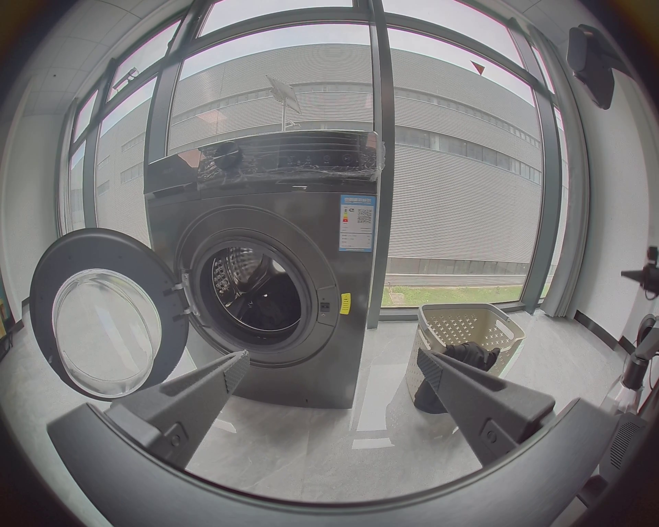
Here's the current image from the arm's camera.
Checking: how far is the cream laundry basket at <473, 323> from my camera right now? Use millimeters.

That's 620mm.

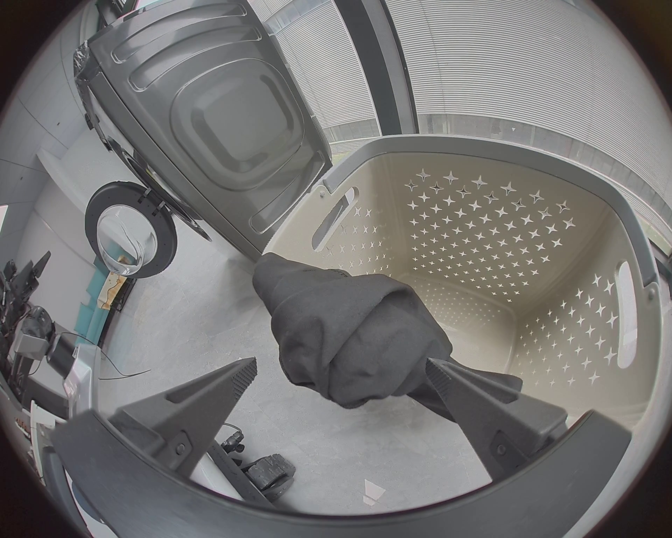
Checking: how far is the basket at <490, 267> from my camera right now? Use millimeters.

That's 284mm.

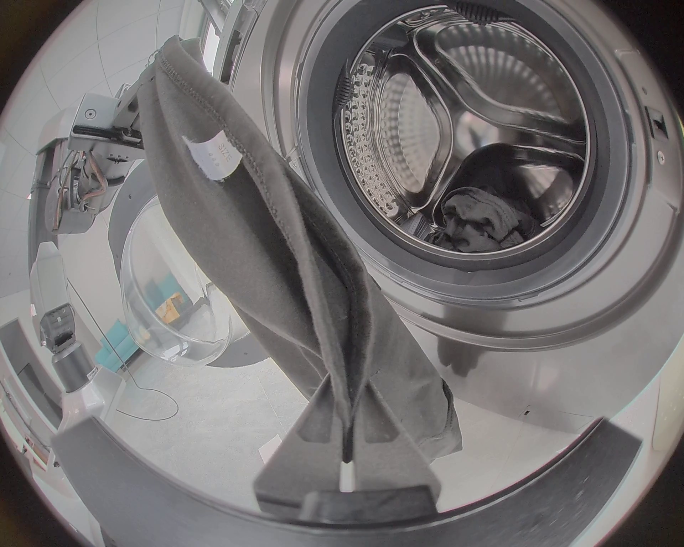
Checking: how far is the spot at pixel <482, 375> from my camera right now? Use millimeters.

That's 215mm.

